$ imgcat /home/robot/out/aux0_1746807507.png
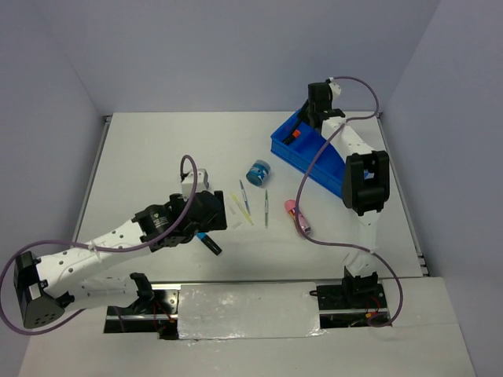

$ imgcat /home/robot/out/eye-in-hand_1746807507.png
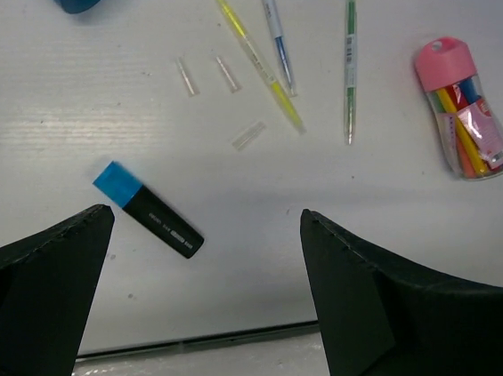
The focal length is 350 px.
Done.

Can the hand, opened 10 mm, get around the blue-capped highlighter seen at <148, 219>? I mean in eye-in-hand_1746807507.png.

No.

